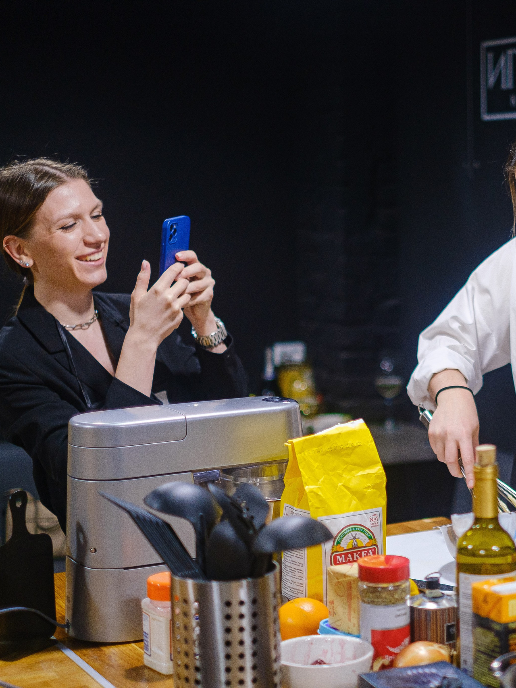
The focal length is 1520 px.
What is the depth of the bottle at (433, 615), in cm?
205.9
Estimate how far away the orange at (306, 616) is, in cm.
202.9
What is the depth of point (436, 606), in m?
2.026
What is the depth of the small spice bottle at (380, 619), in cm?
193.5
